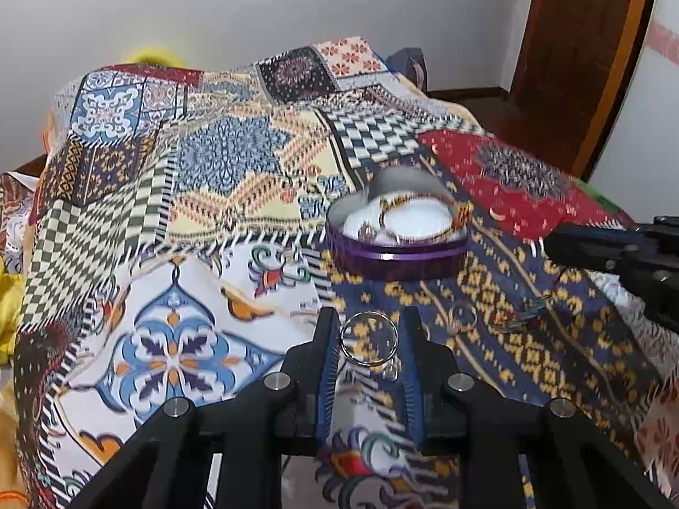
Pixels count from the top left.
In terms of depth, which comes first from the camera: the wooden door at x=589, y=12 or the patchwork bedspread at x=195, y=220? The patchwork bedspread.
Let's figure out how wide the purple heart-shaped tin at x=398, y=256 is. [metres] 0.096 metres.
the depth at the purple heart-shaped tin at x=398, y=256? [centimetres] 21.5 centimetres.
